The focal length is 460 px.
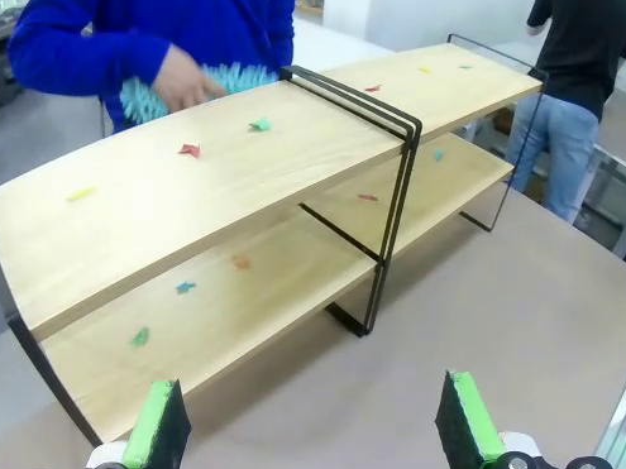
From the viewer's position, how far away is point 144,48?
0.621 meters

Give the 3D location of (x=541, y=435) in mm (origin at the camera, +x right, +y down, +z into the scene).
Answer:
(338, 290, 571)

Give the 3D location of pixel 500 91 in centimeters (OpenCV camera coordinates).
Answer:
(27.5, -21.5, 62.1)

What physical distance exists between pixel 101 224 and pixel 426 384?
501 mm

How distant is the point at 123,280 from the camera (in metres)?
0.298

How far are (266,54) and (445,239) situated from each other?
0.527 m

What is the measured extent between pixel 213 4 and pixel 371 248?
53.7 centimetres

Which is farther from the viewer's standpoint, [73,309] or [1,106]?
[1,106]

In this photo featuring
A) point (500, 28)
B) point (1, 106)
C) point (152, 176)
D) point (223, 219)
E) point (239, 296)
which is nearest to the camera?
point (223, 219)

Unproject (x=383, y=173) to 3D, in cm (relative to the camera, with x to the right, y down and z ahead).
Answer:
(11.7, -10.2, 75.5)

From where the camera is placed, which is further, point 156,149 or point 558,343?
point 558,343

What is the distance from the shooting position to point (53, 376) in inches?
11.20

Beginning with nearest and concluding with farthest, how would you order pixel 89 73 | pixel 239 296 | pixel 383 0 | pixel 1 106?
pixel 239 296, pixel 89 73, pixel 383 0, pixel 1 106

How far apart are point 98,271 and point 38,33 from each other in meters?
0.520

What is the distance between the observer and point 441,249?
86.2 centimetres

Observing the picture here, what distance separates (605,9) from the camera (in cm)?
120.8

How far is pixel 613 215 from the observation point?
2.587 metres

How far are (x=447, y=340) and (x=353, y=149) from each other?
0.395 m

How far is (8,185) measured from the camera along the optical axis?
1.212ft

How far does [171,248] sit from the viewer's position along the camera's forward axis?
324 mm

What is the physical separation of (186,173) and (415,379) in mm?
446

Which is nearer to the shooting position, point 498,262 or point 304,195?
point 304,195

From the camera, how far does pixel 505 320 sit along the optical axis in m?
0.737
